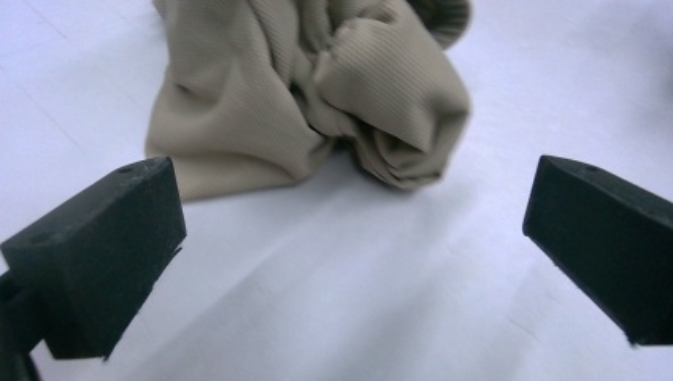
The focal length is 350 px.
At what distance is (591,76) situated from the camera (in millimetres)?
218

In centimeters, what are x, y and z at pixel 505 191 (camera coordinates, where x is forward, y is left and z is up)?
(15.5, -7.6, 0.0)

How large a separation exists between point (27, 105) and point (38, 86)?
12mm

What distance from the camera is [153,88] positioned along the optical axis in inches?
6.31

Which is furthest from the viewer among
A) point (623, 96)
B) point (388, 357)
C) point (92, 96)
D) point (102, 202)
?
point (623, 96)

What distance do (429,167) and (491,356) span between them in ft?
0.231

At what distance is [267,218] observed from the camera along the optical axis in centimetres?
13.1

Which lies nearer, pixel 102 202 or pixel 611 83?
pixel 102 202

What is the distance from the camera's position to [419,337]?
115 millimetres

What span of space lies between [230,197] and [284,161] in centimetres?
2.6

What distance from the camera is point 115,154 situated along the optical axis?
0.451 feet

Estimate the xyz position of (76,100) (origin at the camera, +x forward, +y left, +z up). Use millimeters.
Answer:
(150, 114, 39)

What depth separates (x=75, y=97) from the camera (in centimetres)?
15.0

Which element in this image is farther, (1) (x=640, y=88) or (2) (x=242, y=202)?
(1) (x=640, y=88)

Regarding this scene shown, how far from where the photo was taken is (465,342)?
4.57 inches

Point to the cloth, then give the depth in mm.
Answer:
(318, 96), 128 mm

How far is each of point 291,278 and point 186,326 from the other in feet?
0.117

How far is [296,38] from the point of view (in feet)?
0.403
